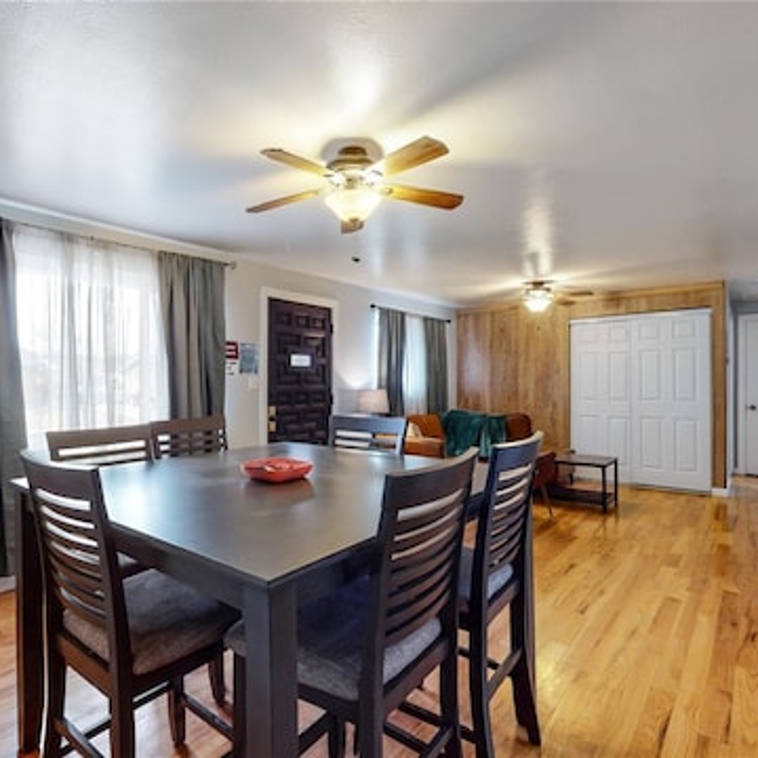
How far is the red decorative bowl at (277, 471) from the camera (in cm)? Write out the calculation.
Edges: (242, 470), (312, 470)
Actual span: about 23.8 cm
Span in the image = 312 - 242 = 70 px
Focal length: about 530 px
Distance from the camera = focal length * actual span / span in the image = 530 * 23.8 / 70 = 180.2 cm
